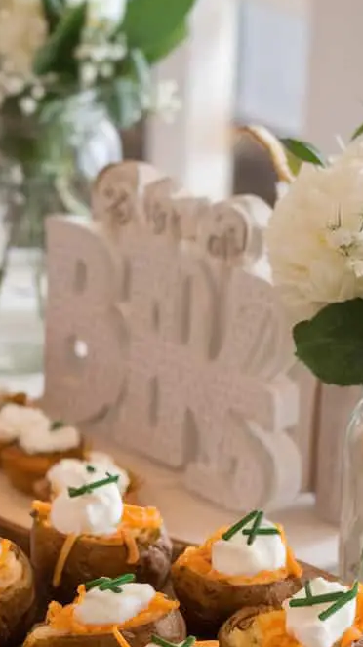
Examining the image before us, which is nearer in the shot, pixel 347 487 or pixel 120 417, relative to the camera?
pixel 347 487

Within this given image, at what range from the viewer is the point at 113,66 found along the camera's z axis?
1778mm

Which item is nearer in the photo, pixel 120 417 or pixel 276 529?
pixel 276 529

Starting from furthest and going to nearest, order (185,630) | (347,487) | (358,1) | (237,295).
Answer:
(358,1), (237,295), (347,487), (185,630)

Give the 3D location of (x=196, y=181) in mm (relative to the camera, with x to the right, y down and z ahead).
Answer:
(30, -285, 3236)

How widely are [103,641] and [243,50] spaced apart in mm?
2391

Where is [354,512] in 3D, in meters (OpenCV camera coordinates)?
(0.13, 0.14, 1.20)

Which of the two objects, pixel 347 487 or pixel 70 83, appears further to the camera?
pixel 70 83

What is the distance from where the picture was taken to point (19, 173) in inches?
69.2

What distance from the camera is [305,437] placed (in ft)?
4.76

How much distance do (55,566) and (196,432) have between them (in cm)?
43

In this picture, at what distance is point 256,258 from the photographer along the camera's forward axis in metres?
1.42

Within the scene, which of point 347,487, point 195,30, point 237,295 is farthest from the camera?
point 195,30

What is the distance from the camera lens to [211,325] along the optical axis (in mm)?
1459

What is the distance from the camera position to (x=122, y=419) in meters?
1.58

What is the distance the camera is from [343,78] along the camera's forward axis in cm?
239

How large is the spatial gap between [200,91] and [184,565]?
2207mm

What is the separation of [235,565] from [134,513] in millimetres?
113

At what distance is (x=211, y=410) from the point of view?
1.46 m

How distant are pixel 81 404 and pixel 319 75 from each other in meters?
0.99

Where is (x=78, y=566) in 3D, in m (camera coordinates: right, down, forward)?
(-0.07, 0.17, 1.08)

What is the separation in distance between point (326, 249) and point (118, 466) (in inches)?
15.4

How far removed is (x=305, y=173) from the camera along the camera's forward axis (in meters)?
1.13
